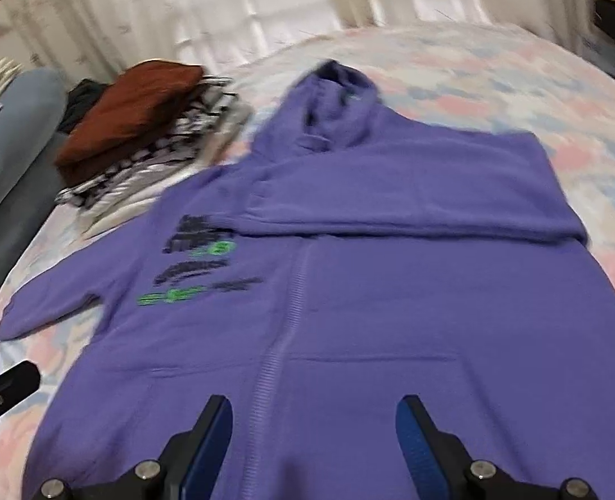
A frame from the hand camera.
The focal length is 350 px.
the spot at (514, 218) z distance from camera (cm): 26.0
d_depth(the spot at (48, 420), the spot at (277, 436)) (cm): 5.7
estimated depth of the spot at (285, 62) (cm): 96.9
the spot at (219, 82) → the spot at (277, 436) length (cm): 60.0
